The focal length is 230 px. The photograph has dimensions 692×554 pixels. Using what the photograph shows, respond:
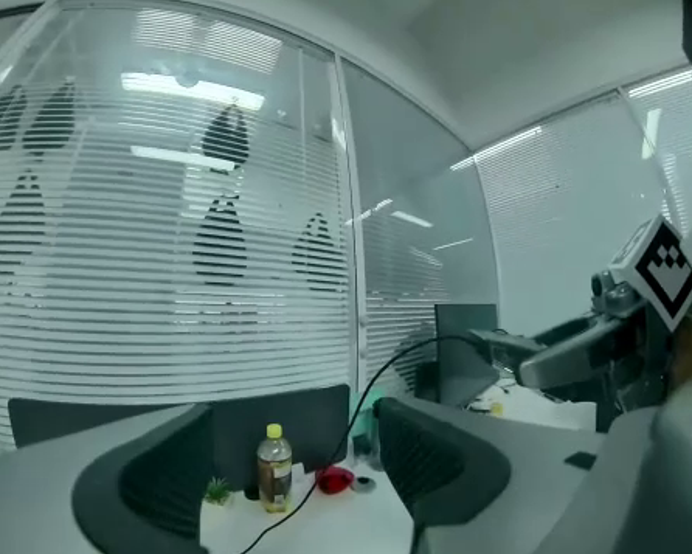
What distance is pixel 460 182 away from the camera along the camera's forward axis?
136.6 centimetres

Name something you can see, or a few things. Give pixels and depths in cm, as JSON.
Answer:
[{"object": "bottle", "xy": [276, 466], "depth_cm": 35.7}]

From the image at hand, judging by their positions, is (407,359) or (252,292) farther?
(407,359)

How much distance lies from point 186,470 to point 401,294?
0.84 meters

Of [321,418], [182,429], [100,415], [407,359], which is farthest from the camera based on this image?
[407,359]

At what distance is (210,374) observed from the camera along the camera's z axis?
44.1cm

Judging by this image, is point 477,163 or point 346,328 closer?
point 346,328

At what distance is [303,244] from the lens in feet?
2.14

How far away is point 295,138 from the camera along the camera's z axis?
69.1 centimetres

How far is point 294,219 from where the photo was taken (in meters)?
0.65

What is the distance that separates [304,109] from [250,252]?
573 mm

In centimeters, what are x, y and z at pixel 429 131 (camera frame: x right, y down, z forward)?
(50.4, -83.4, 125.7)

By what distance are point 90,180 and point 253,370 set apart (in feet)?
2.01

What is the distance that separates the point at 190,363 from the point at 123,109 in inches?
27.53

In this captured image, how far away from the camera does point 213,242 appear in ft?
1.64

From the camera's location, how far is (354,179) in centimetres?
77.1

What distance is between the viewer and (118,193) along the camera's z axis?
36.7 centimetres

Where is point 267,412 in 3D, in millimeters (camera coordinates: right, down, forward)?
(-162, 299, 446)
